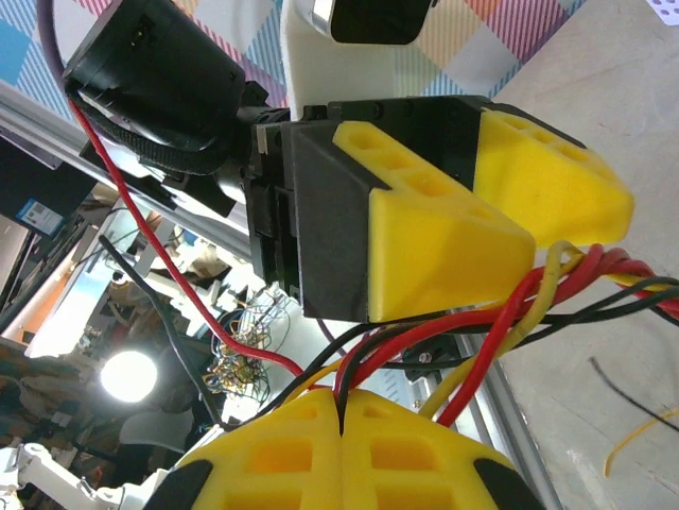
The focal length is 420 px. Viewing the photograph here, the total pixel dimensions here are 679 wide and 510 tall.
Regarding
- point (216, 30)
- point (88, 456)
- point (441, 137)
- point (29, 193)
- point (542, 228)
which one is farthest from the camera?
point (88, 456)

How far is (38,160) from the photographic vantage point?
0.80m

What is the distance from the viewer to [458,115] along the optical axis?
0.16 meters

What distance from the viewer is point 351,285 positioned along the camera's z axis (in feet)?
0.36

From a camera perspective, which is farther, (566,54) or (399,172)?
(566,54)

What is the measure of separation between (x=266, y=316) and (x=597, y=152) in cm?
74.1

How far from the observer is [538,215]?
5.74 inches

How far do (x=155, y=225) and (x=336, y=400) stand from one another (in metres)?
0.89

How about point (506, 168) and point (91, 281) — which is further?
point (91, 281)

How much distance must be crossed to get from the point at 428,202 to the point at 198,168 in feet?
0.48

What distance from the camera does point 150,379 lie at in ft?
3.57

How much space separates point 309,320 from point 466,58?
0.52m

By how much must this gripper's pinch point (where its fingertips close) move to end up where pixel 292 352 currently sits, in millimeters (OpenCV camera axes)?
(-80, 142, 678)

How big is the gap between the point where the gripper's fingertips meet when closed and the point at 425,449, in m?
0.03

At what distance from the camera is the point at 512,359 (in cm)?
37.8

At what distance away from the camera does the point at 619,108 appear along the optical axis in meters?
0.42

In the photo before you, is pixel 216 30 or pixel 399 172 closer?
pixel 399 172

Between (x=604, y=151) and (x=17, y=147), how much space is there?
955 mm

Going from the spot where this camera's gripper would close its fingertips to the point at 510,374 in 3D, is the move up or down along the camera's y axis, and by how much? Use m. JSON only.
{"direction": "down", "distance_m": 0.071}

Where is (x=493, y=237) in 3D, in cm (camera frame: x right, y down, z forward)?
(3.5, -0.4, 9.2)

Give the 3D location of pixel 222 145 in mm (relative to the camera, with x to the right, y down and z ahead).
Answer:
(-54, -54, 202)

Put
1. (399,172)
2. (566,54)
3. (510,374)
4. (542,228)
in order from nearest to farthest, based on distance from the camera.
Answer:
(399,172), (542,228), (510,374), (566,54)

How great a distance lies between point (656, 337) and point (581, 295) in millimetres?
69

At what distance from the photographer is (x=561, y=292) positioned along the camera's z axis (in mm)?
93

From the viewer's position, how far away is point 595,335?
32.7 centimetres

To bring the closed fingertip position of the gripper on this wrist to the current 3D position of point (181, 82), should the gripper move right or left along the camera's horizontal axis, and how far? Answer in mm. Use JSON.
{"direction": "left", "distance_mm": 66}

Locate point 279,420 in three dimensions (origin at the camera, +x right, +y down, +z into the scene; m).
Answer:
(-0.010, 0.030, 0.076)
